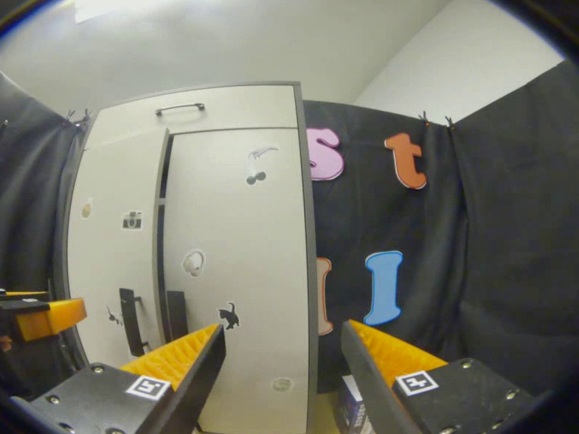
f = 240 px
Prompt: Which is further into the scene, the tall grey cabinet located at (x=220, y=109) or pixel (x=234, y=247)?
Response: tall grey cabinet located at (x=220, y=109)

Prompt: In three-dimensional space, how far apart are pixel (x=442, y=356) and the tall grey cabinet located at (x=220, y=109), in inches?
Response: 52.8

Prompt: What distance is pixel (x=276, y=143) from the camera at, in inches?
Response: 17.2

Prompt: the depth at pixel (x=442, y=356), in inches?
Response: 29.2

Prompt: how far is pixel (x=442, y=127) from pixel (x=255, y=317) in real life
Answer in inches.
Response: 47.7

Prompt: Estimate the depth separation of pixel (x=336, y=167) relative to pixel (x=275, y=99). Answer in inches.
Response: 13.2

Prompt: Could you estimate how far pixel (x=442, y=127) is from the camera, in inches?
Response: 36.2

